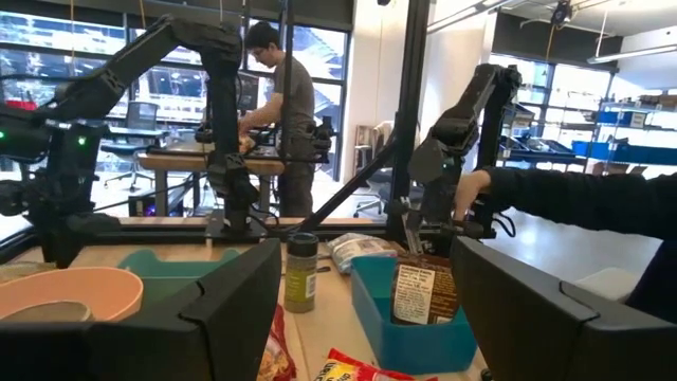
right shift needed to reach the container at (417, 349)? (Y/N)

Y

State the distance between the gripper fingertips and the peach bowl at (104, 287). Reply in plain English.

The Euclidean distance from the gripper fingertips to the peach bowl is 420 millimeters.

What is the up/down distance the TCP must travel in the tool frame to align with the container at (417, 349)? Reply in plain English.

Looking through the wrist camera, the vertical separation between the gripper's forward line and the container at (417, 349) is 228 millimeters down.

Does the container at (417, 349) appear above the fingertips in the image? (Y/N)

N.

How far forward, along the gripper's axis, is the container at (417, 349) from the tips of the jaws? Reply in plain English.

The along-axis distance from the fingertips to the container at (417, 349) works out to 193 millimeters.

